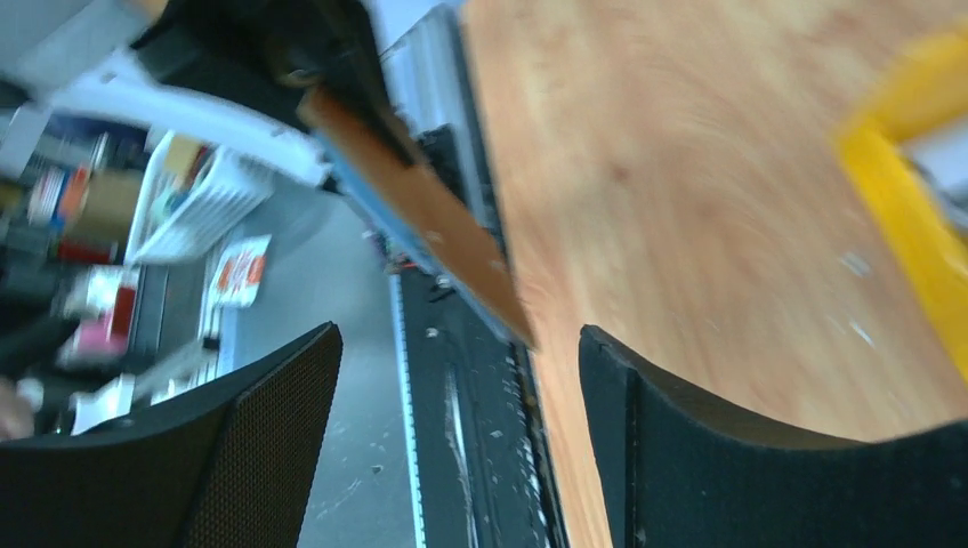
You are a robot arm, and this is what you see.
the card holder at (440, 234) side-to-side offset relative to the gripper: Left by 1.2 centimeters.
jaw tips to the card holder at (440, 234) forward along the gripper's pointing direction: 7.5 centimeters.
